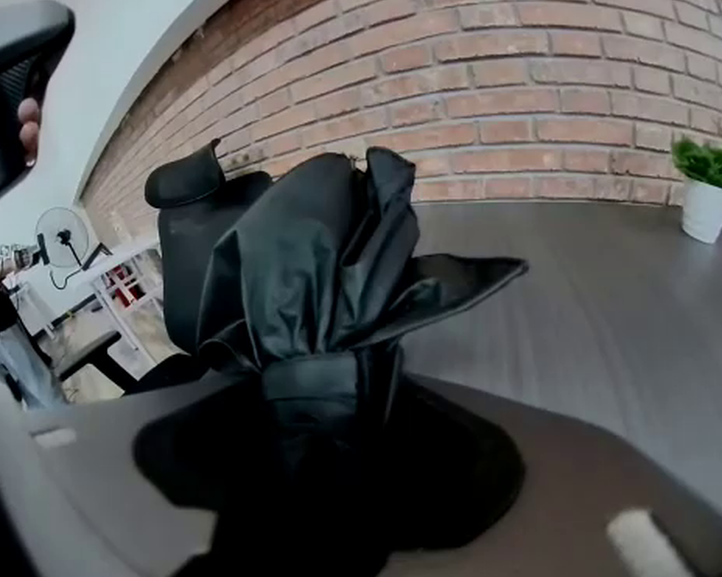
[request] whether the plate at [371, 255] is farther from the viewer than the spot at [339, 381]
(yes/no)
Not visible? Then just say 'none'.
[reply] none
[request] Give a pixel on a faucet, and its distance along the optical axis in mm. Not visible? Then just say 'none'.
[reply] none
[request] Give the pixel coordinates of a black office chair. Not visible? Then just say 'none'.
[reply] [189, 195]
